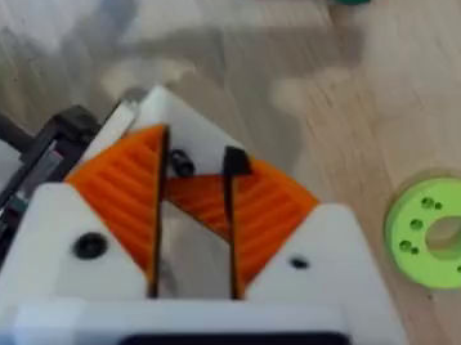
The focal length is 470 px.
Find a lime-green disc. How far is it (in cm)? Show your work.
Location: (444, 255)
Opposite edges: (444, 178), (444, 287)
Apparent span = 287 − 178 = 109 px
Physical span ≈ 8.9 cm
Depth = focal length × physical span / apparent span = 470 × 8.9 / 109 = 38.4 cm
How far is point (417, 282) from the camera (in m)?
0.377
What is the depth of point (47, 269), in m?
0.130
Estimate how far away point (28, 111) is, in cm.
38.6
